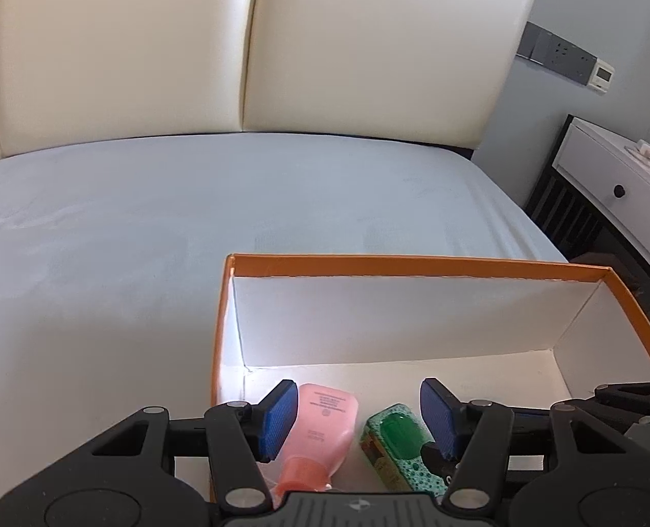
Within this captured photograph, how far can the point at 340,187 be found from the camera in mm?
502

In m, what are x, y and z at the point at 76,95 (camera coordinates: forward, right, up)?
(0.467, -0.395, 0.272)

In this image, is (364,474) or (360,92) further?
(360,92)

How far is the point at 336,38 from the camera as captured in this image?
512mm

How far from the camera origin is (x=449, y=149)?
2.339ft

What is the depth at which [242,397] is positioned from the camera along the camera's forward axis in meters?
0.251

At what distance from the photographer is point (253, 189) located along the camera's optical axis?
472mm

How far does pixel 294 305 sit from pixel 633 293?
1.110 metres

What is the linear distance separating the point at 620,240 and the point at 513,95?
392 mm

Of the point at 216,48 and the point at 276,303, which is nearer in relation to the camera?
the point at 276,303

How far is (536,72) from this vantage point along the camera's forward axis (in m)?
0.680

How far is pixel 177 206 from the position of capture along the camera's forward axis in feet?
1.407

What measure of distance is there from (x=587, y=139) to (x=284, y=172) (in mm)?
694

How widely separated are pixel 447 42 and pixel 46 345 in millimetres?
678

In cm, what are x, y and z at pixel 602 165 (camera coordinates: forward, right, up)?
(66.0, 59.9, 23.2)

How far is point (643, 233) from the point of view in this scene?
1.862 feet

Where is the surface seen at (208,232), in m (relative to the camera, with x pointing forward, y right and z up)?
(0.401, -0.126, 0.035)

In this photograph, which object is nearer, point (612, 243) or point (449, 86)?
point (449, 86)

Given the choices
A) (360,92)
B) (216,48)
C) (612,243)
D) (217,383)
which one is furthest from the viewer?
(612,243)

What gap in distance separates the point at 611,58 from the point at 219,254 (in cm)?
100.7

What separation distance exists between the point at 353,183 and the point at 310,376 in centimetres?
30.8

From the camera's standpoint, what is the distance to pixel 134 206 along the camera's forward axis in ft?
1.379

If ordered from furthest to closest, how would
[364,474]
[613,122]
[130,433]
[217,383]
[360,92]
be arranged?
[613,122], [360,92], [364,474], [217,383], [130,433]
